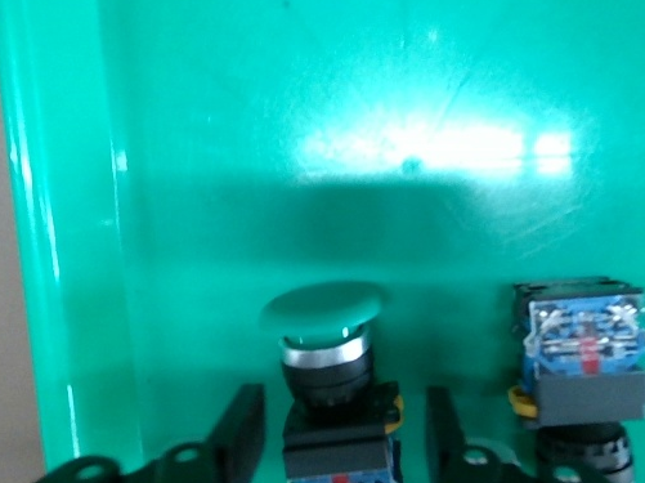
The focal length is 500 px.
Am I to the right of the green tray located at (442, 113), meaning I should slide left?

no

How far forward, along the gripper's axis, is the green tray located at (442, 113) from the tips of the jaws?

about 2 centimetres

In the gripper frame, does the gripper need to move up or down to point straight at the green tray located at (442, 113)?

up

